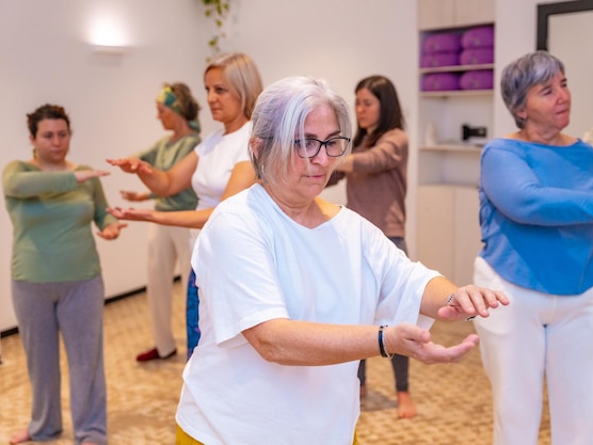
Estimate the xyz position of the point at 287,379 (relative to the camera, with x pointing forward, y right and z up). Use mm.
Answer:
(1704, -19, -322)

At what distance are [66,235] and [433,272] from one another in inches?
82.0

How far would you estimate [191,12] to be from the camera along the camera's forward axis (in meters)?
6.94

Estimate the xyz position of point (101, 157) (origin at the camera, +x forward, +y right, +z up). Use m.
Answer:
(6.09, -1.43, 0.48)

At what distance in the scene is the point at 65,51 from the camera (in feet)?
18.7

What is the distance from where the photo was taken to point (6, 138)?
522cm

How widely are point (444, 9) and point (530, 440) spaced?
12.5 feet

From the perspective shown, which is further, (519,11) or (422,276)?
(519,11)

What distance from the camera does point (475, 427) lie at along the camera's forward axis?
12.2ft

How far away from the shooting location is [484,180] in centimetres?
264

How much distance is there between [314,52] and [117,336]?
2752 mm

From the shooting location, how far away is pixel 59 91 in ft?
18.5

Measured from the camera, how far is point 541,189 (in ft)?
8.07

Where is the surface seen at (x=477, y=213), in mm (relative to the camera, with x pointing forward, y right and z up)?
(5751, 1253, 59)

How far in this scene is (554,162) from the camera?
2.58 metres

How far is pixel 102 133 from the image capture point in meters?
6.09

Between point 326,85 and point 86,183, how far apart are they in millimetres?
2142

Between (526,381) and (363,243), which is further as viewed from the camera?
(526,381)

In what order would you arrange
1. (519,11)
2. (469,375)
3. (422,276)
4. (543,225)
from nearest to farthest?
(422,276) < (543,225) < (469,375) < (519,11)

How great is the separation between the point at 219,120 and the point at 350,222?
1317 mm

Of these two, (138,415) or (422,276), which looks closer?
(422,276)

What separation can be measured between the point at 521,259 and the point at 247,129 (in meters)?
1.06

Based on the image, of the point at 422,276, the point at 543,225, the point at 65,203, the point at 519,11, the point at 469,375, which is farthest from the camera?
the point at 519,11
